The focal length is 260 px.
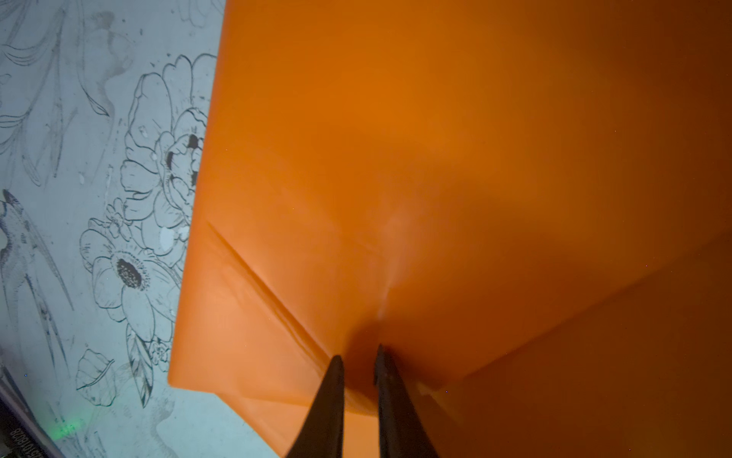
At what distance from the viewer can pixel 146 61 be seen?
13.3 cm

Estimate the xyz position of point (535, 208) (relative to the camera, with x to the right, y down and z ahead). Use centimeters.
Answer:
(5.3, -0.4, 7.7)

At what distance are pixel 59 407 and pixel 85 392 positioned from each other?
0.046m

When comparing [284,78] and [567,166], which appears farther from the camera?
[284,78]

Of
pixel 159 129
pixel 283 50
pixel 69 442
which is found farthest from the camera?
pixel 69 442

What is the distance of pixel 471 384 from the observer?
0.093 m

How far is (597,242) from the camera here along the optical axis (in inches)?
2.93

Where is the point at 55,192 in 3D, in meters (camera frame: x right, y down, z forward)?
(-0.206, -0.019, 0.175)

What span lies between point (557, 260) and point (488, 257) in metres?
0.019

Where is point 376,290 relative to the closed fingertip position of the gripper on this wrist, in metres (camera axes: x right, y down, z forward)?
(0.008, -0.026, 0.006)

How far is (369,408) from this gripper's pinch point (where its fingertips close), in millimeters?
21

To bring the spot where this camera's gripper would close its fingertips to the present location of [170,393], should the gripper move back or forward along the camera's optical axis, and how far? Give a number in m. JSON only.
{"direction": "forward", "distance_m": 0.061}

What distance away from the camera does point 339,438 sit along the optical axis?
0.079m

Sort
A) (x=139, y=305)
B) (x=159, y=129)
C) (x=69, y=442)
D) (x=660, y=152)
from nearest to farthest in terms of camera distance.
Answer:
(x=660, y=152) → (x=159, y=129) → (x=139, y=305) → (x=69, y=442)

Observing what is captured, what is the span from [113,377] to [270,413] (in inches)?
5.27

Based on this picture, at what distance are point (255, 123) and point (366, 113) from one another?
0.053 metres

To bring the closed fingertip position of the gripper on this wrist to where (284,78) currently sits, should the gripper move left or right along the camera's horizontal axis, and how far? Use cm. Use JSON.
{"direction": "left", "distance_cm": 2.8}

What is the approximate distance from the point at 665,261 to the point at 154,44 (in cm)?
21.7

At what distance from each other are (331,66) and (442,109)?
41mm

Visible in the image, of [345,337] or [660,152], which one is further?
[345,337]

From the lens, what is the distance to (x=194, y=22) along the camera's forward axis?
0.119 metres

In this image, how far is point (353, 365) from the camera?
10.5 cm

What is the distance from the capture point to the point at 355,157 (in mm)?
89

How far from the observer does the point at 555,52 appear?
7.2 centimetres

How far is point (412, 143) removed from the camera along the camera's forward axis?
0.274 feet

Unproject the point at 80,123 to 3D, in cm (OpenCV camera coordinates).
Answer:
(-17.1, -5.7, 15.7)

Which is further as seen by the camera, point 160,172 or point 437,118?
point 160,172
